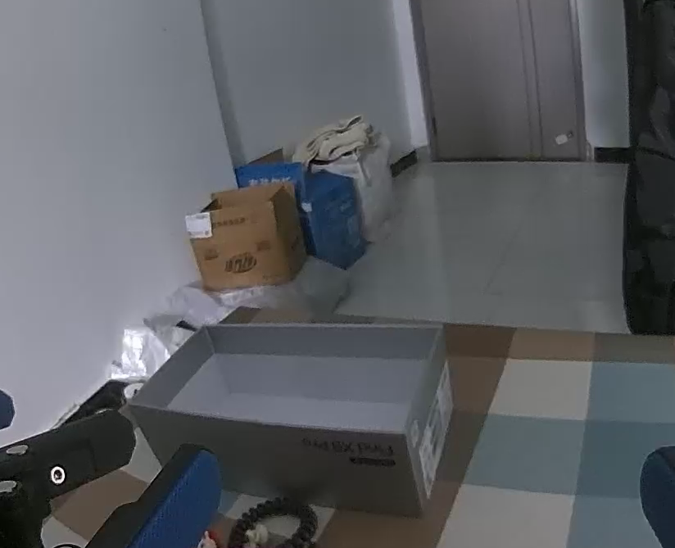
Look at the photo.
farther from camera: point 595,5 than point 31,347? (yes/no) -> yes
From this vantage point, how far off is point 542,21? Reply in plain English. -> In this image, the depth of point 542,21 is roughly 210 cm.
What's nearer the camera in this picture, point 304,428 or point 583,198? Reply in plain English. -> Checking point 304,428 against point 583,198, the one with less depth is point 304,428.
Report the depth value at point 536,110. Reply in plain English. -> The depth of point 536,110 is 232 cm.
